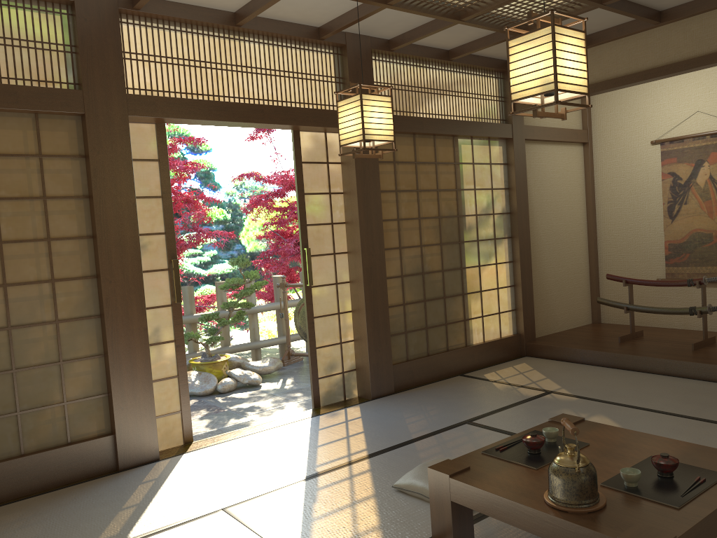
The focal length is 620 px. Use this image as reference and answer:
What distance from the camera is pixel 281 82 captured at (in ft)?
15.5

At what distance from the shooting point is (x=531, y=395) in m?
4.92

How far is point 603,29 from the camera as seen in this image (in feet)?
17.7

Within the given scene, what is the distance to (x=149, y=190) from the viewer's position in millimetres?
4216

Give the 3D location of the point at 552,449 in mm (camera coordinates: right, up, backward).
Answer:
(875, -812, -2795)

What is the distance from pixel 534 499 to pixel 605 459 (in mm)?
514

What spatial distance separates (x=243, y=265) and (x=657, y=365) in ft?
13.3

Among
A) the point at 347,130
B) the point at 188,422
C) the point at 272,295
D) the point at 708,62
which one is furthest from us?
the point at 272,295

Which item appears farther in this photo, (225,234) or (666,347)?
(225,234)

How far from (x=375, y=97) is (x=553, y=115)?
3.63ft

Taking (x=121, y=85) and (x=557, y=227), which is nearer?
(x=121, y=85)

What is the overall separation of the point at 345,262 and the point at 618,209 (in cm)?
354

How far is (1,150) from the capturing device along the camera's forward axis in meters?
3.58

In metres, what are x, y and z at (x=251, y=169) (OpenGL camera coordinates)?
(-1.95, 1.80, -11.26)

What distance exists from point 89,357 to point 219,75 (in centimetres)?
212

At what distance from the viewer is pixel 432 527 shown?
8.84 ft

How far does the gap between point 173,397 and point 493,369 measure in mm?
2999

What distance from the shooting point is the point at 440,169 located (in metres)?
5.76

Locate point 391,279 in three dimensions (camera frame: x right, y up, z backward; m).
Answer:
(0.29, -0.09, -5.40)

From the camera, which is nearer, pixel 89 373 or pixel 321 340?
pixel 89 373

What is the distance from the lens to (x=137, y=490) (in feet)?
11.7

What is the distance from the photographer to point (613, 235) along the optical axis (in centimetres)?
704

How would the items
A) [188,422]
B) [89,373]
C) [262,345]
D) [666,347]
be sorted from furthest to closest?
[262,345], [666,347], [188,422], [89,373]
